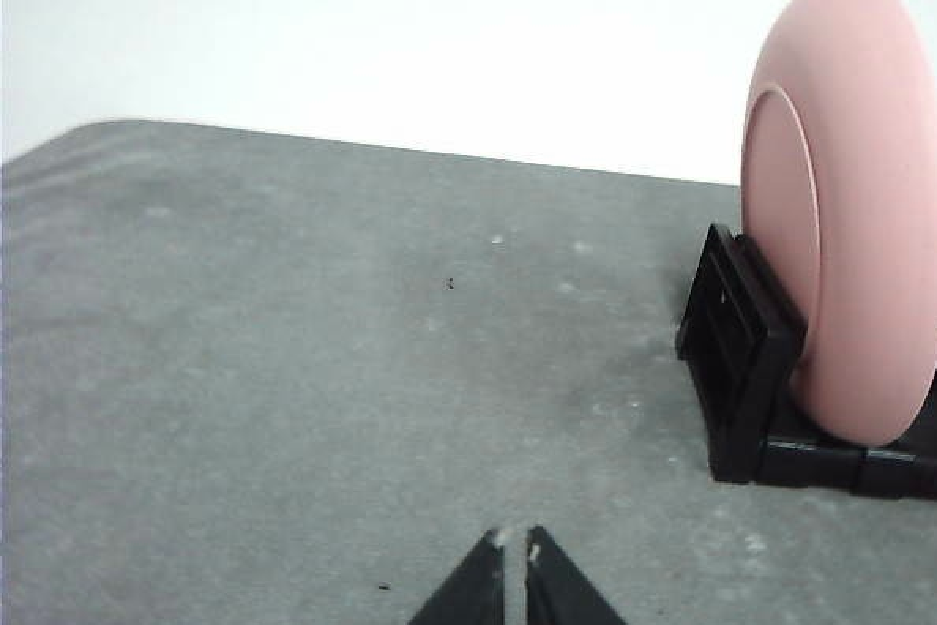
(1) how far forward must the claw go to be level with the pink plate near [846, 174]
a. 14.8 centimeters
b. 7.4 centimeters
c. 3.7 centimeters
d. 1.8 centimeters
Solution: a
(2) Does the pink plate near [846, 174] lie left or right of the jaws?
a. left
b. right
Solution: b
